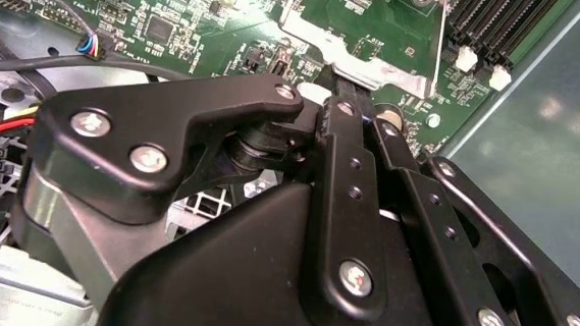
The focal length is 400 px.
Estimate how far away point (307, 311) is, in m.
0.060
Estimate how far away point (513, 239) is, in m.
0.099
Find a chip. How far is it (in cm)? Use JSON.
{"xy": [159, 31], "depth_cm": 19.3}
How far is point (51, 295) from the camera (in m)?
0.171
